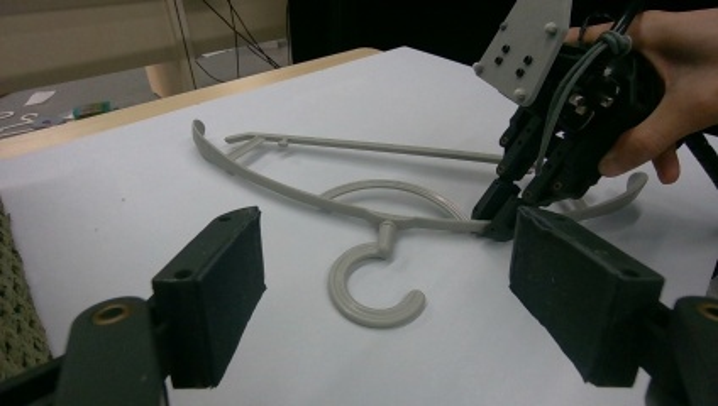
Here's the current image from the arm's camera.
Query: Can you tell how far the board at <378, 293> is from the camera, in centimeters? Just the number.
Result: 24.0
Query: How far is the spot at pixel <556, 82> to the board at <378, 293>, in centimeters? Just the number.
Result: 17.0
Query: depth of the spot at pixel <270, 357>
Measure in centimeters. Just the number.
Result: 20.3
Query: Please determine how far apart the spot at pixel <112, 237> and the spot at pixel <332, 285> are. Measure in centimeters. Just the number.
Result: 17.0
